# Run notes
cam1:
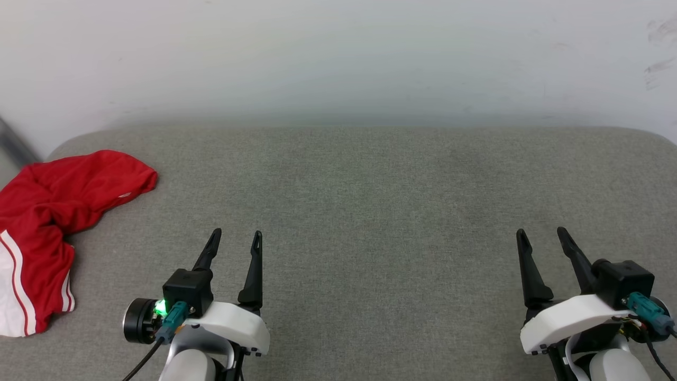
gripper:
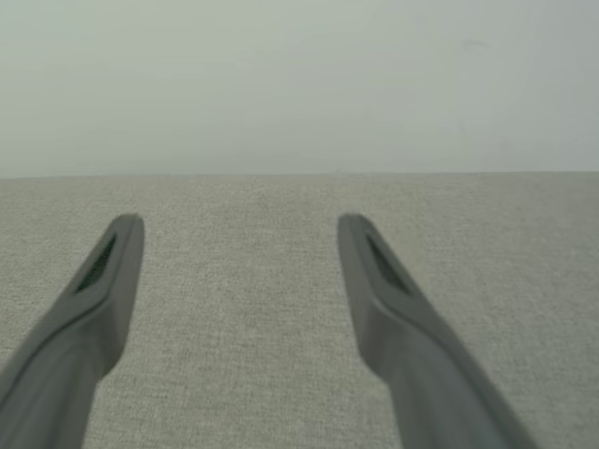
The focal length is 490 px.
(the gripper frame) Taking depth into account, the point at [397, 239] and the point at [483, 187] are 5 inches apart.
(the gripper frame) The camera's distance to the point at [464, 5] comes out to 21 inches.
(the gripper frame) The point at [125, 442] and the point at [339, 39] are 19 inches apart.
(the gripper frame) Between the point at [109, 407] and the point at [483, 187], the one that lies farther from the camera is the point at [483, 187].
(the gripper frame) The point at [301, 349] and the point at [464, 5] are 17 inches apart.
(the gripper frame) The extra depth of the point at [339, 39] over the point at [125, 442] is 13 inches.
